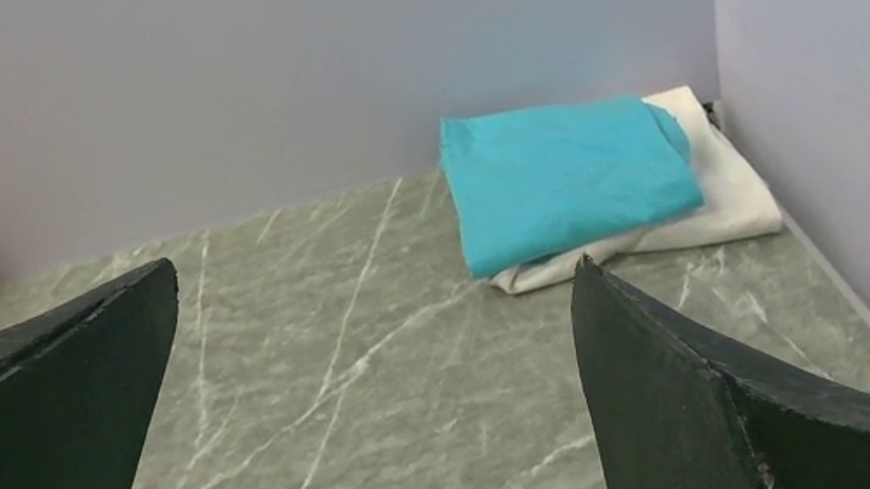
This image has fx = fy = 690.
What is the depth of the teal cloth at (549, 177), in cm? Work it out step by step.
Actual span ≈ 20.8 cm
Edge pixels: (454, 200), (687, 144)
Span in the image = sqrt((687 - 454)^2 + (200 - 144)^2) = 240 px
Depth = focal length * actual span / span in the image = 690 * 20.8 / 240 = 59.8 cm
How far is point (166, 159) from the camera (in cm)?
77.7
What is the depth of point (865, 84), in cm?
44.8
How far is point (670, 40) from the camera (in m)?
0.705
